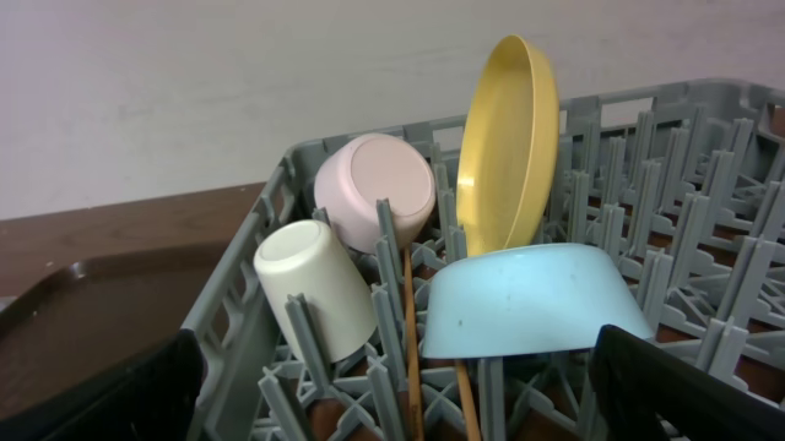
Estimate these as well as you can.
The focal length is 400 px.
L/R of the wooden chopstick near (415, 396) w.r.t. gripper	right
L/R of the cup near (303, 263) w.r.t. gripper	left
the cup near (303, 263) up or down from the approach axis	down
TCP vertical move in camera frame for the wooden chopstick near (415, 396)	down
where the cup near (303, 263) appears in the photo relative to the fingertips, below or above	above
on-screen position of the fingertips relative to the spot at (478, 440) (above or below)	above
